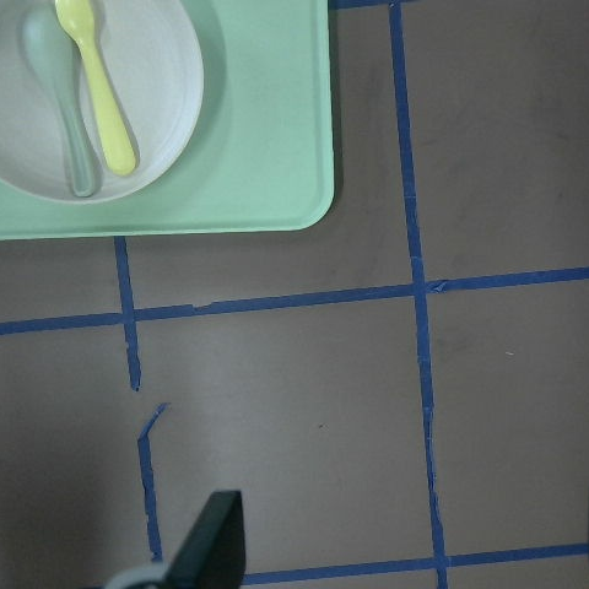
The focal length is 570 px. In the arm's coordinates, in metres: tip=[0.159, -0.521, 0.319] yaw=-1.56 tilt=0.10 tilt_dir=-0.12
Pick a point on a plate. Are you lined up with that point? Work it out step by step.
Plate: at (149, 42)
Going straight down, the gripper lands at: (383, 362)
Offset right in the picture ≈ -0.184 m
Offset up in the picture ≈ 0.266 m
Picture right, in the arm's axes = (cos(yaw), sin(yaw)) = (cos(-1.56), sin(-1.56)) = (0.011, -1.000)
Picture up, in the arm's axes = (-sin(yaw), cos(yaw)) = (1.000, 0.011)
Move = offset right · picture right + offset up · picture up = -0.184 · (0.011, -1.000) + 0.266 · (1.000, 0.011) = (0.264, 0.187) m
Target = tip + move = (0.159, -0.521) + (0.264, 0.187) = (0.423, -0.334) m
Length of the move = √(0.264² + 0.187²) = 0.324 m
Lined up (within 0.02 m)? 0.324 ≥ 0.02, so no
